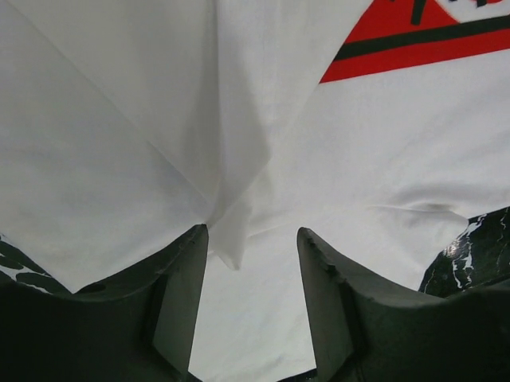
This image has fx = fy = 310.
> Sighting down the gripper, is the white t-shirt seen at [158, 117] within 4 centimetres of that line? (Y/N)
N.
